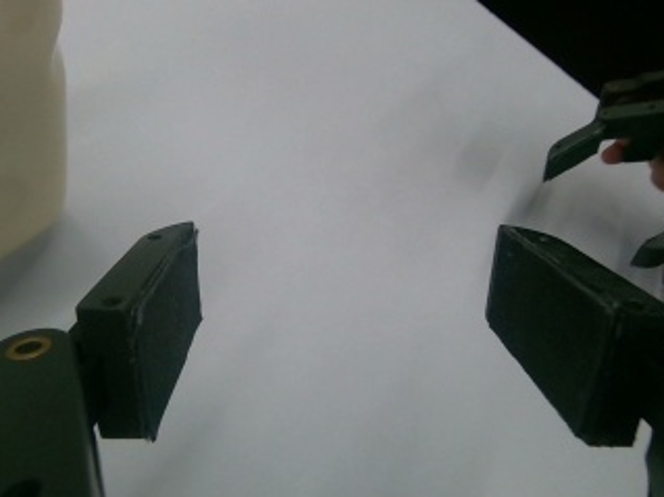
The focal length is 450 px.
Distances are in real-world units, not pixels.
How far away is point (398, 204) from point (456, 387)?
0.363 feet

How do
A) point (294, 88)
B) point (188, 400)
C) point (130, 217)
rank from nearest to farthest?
point (188, 400) < point (130, 217) < point (294, 88)

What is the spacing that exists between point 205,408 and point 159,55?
0.197 metres

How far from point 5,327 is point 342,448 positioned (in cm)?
13.9

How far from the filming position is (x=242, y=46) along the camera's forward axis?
0.286 meters

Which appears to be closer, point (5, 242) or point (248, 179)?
point (5, 242)

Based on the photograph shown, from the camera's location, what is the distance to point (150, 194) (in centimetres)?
20.7

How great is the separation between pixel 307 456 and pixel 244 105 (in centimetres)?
19.1

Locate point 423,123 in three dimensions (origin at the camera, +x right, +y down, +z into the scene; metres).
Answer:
(0.066, -0.091, 0.333)

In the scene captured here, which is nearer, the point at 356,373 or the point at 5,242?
the point at 5,242

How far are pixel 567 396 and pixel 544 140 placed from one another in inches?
14.26

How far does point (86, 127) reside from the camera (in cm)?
20.8

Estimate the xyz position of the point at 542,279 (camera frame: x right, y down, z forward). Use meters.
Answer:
(0.040, 0.006, 0.089)

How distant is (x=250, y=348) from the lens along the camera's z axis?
19.3 centimetres

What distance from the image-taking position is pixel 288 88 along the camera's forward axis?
11.29 inches

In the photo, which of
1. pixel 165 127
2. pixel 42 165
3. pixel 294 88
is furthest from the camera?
pixel 294 88

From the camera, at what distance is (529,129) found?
0.393m

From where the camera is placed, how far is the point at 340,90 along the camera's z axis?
1.014 ft

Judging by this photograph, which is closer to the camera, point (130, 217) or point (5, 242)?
point (5, 242)

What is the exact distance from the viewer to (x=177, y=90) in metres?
0.245

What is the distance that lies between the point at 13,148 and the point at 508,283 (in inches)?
5.27

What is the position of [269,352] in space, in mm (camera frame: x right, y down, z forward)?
(-28, 45, 196)

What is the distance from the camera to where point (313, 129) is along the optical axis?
278 millimetres
